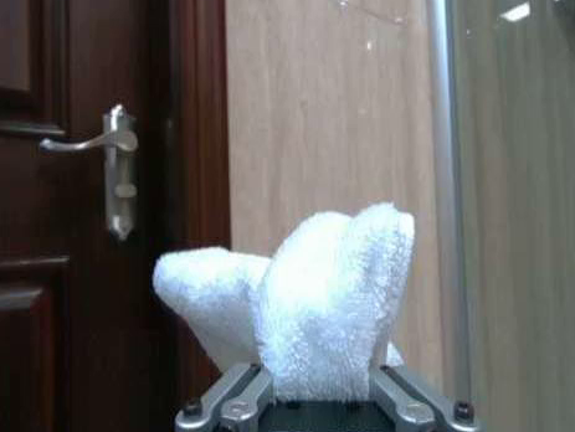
The point at (412, 41) sits 855mm from the camera.
The point at (527, 72) sits 768mm from the camera.
The point at (574, 152) sits 688mm from the camera.
The point at (83, 215) sits 566mm from the camera.
The point at (434, 22) sits 882mm from the camera.
